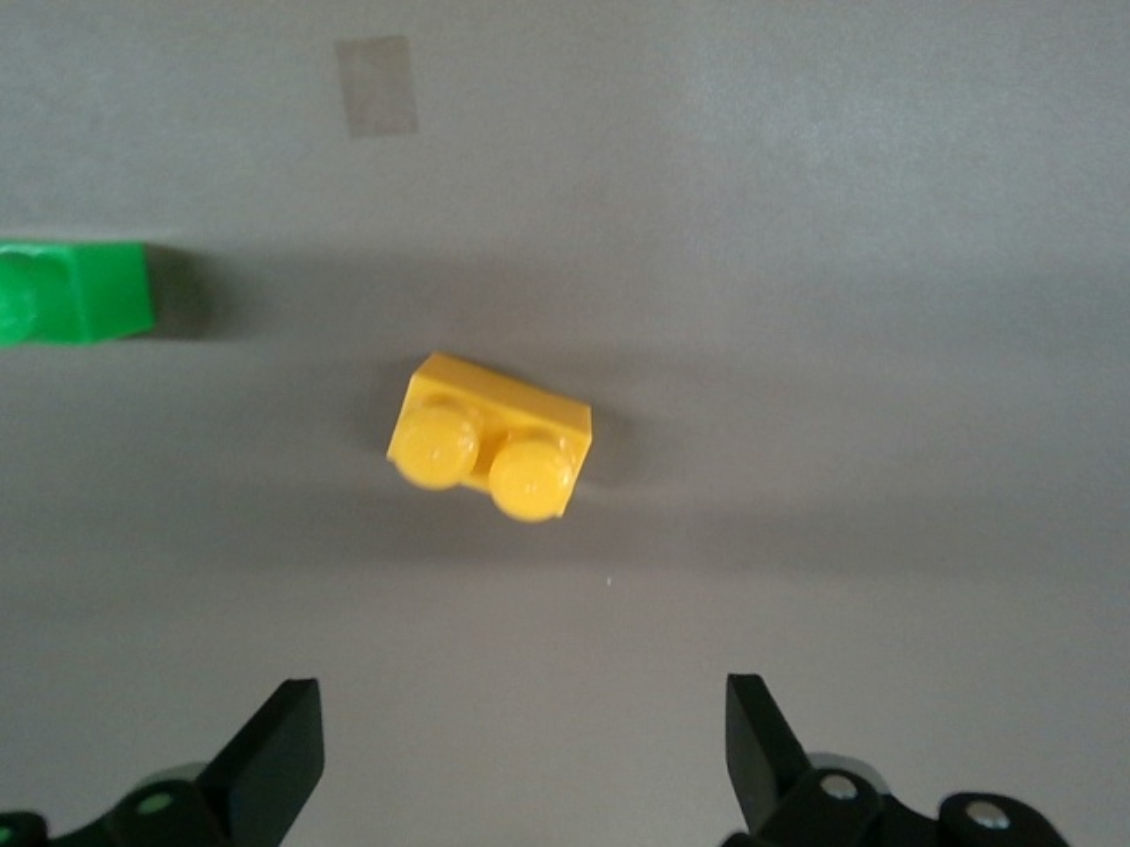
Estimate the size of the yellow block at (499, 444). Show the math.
Physical size ≈ 5.9 cm
Endpoints: (402, 409), (578, 472)
Size in the image = √((578 - 402)² + (472 - 409)²) = 187 px
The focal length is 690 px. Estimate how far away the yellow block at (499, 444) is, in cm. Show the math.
Depth = focal length × physical size / size in the image = 690 × 5.9 / 187 = 21.8 cm
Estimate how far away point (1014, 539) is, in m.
0.279
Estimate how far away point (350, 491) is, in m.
0.268
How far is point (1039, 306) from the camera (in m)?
0.250
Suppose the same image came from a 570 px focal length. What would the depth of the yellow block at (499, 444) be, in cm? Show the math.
Depth = focal length × physical size / size in the image = 570 × 5.9 / 187 = 18.0 cm
